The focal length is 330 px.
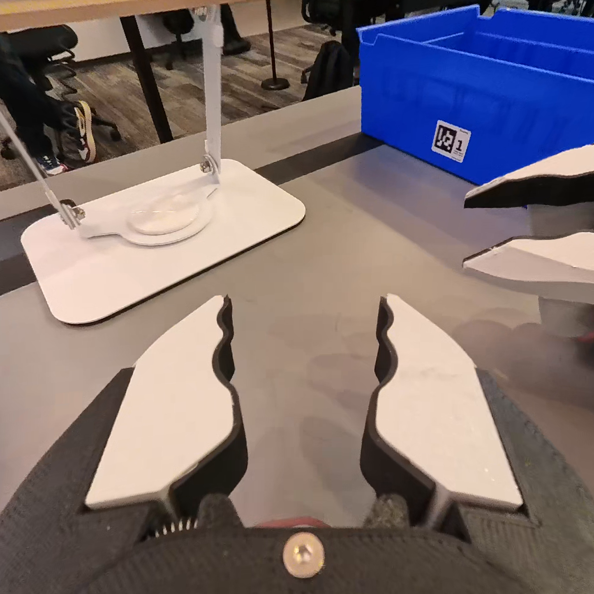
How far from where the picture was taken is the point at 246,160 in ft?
1.34

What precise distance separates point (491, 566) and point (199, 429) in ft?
0.19

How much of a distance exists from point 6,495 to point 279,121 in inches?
19.19

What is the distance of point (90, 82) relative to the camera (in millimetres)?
3270

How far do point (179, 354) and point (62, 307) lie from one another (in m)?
0.21

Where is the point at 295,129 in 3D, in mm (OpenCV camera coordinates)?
(-2, -224, 468)

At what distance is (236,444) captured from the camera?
0.07m

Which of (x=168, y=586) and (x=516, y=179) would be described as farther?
(x=516, y=179)

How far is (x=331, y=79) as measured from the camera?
2.19m

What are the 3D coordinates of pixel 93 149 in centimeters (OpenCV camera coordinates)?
(-119.3, -85.9, 206.8)

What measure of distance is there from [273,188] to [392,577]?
347 mm

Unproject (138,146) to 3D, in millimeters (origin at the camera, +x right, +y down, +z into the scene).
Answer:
(-1018, -955, 2253)

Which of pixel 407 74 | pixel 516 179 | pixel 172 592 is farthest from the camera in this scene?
pixel 407 74

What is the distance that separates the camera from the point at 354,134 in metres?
0.45

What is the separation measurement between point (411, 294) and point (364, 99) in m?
0.29

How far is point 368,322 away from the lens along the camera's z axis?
0.23m

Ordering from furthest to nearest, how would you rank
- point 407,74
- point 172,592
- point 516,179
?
point 407,74, point 516,179, point 172,592

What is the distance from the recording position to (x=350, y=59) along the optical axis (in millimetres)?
2157

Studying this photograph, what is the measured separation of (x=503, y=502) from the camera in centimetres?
5.5

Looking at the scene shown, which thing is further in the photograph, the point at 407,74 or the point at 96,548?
the point at 407,74

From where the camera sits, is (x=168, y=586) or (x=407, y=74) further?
(x=407, y=74)

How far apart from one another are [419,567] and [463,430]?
0.108 feet

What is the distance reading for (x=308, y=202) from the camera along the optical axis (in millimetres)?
342
